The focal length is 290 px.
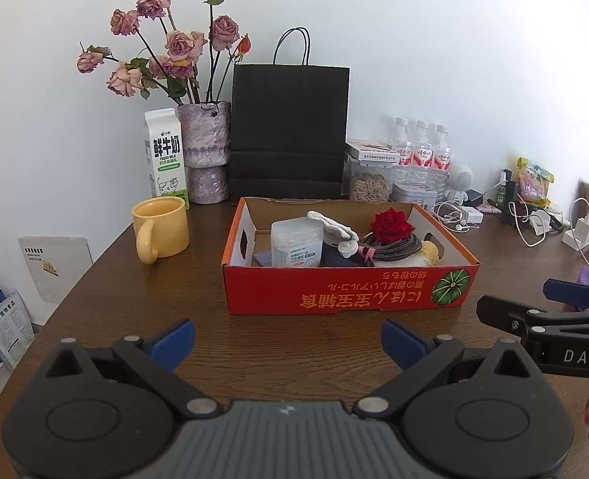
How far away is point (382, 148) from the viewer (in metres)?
0.63

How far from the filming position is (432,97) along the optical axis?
673 mm

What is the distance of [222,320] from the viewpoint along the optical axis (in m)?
0.34

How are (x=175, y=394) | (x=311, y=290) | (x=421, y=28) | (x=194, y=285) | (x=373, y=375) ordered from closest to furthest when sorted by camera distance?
(x=175, y=394) → (x=373, y=375) → (x=311, y=290) → (x=194, y=285) → (x=421, y=28)

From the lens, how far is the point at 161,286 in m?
0.39

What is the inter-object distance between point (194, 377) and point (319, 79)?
23.28 inches

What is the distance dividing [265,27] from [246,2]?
0.09 meters

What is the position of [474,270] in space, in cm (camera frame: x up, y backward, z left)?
(-4.0, -34.0, -24.2)

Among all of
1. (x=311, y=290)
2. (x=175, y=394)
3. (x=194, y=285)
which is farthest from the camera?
(x=194, y=285)

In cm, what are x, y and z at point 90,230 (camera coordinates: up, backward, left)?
(3.7, -81.5, 68.8)

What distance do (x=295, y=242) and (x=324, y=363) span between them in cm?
15.1

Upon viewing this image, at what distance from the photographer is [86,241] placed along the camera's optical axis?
0.83m

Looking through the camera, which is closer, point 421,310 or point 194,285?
point 421,310

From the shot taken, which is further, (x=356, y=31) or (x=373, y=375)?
(x=356, y=31)

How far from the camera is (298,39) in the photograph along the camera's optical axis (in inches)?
23.81

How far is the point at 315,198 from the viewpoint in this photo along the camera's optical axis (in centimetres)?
67.7

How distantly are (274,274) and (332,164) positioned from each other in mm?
404

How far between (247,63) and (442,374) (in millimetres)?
755

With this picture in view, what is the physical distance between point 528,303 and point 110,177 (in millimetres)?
1061

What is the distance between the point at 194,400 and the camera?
0.193ft

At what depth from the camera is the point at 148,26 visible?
21.77 inches

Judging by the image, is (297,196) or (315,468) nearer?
(315,468)

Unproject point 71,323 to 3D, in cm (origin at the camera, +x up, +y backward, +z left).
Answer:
(-11.0, -29.4, 29.6)
